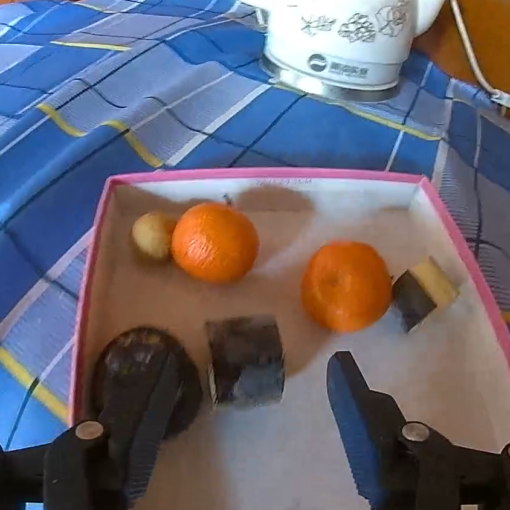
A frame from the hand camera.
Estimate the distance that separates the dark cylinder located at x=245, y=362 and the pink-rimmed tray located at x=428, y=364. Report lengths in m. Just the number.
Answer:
0.099
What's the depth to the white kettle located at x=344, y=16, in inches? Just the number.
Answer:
10.3
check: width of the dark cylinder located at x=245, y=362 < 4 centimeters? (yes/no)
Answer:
yes
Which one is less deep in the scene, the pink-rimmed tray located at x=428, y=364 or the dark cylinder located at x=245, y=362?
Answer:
dark cylinder
